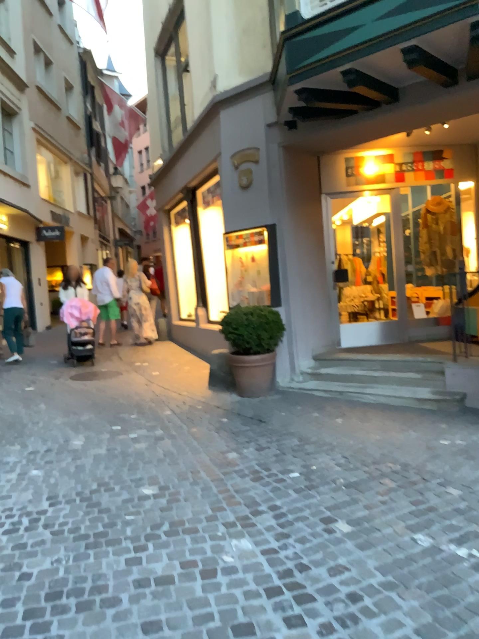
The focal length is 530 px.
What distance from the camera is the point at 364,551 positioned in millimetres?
2537

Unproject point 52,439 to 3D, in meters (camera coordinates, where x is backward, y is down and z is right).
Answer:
(-4.54, 1.08, -1.58)

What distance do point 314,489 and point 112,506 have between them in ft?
4.01

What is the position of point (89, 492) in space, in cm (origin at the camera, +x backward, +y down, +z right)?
(-340, 114, -95)

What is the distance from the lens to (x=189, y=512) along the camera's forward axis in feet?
10.0

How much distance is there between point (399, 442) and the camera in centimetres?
411

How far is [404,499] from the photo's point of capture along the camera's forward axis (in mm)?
3094

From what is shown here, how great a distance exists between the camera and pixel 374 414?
5.00 meters

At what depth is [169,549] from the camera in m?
2.65

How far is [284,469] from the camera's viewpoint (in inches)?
144

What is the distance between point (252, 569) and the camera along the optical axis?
2439mm

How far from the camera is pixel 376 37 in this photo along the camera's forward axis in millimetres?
4250

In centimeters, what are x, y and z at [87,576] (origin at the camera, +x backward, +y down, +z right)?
(-245, 121, -69)

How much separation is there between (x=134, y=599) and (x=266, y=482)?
1349 millimetres

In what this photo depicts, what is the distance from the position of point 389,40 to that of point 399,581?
3.85 meters
